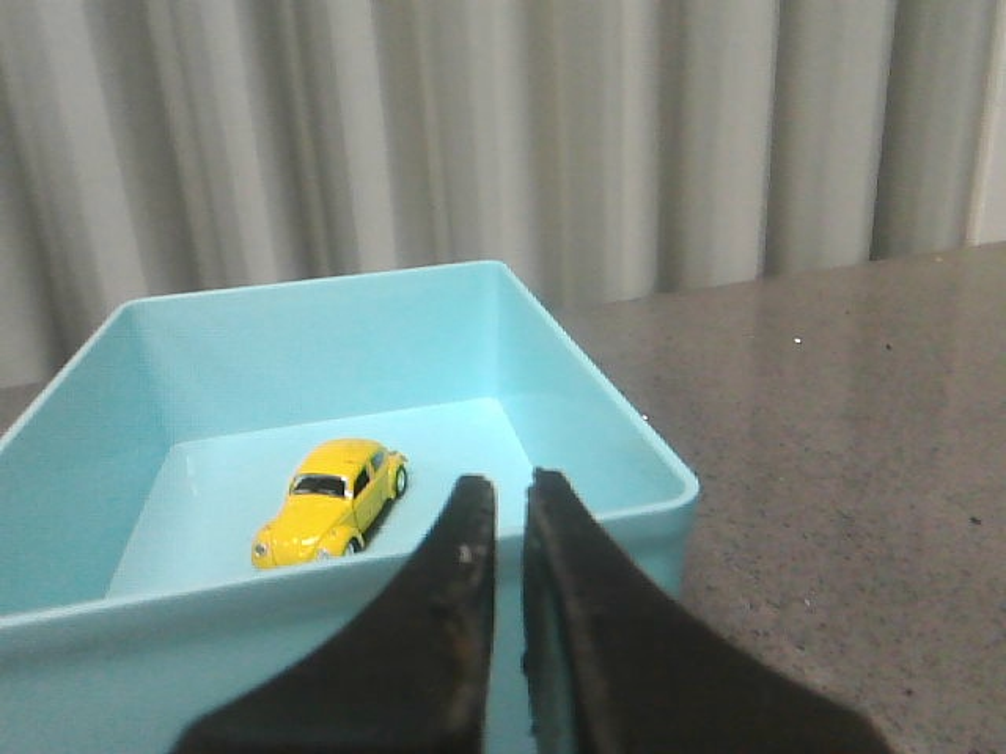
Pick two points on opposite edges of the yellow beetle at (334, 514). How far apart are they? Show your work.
Real span ~ 4.7 cm
Edge pixels: (290, 483), (367, 537)
Span in pixels = sqrt((367 - 290)**2 + (537 - 483)**2) = 94 px
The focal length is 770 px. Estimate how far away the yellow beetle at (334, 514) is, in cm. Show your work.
Distance from the camera = focal length * real span / span in pixels = 770 * 4.7 / 94 = 38.5 cm
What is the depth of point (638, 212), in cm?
73.0
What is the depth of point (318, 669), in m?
0.062
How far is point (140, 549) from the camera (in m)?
0.396
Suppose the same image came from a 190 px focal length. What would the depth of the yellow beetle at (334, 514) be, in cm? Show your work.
Distance from the camera = focal length * real span / span in pixels = 190 * 4.7 / 94 = 9.5 cm
